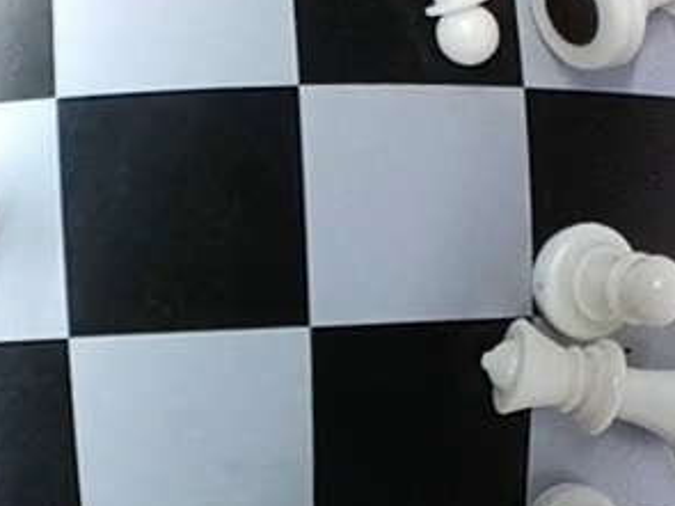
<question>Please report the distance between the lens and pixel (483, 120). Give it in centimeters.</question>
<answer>10.6 centimeters</answer>
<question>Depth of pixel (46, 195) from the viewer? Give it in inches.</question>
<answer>3.8 inches</answer>
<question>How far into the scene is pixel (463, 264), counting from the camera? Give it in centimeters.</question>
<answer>10.6 centimeters</answer>
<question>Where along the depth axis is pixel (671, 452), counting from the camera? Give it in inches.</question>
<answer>4.5 inches</answer>
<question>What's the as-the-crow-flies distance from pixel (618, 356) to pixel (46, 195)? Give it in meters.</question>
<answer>0.077 meters</answer>
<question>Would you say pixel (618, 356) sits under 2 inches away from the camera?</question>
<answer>nope</answer>
